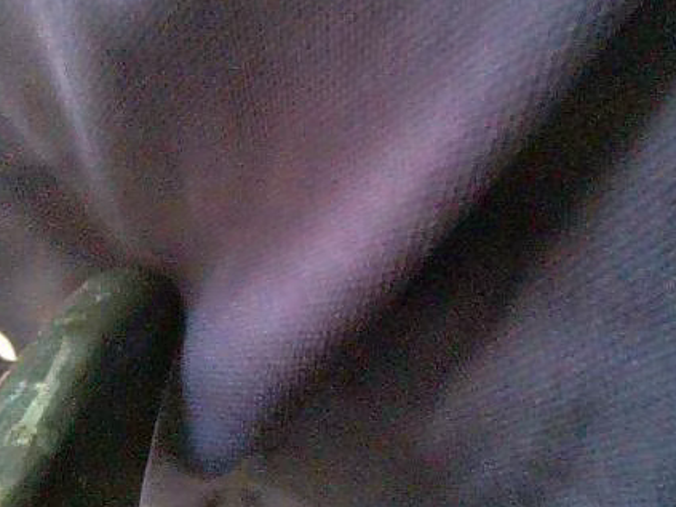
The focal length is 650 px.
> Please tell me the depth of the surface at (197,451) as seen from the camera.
93 millimeters
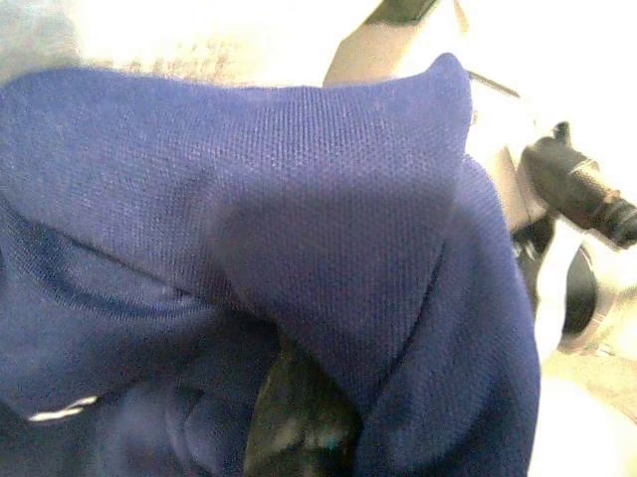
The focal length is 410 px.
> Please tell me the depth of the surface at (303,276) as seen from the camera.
60 millimeters
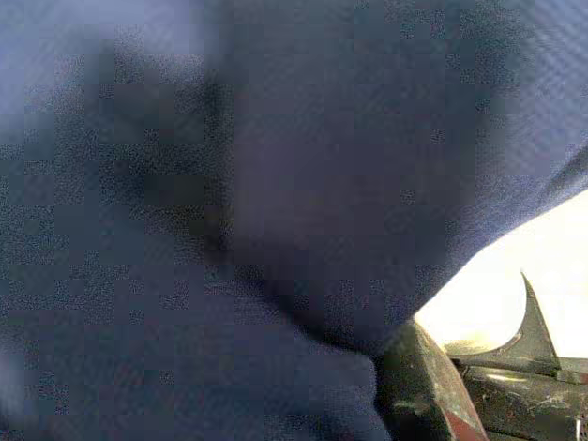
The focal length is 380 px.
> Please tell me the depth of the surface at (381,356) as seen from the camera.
71 millimeters
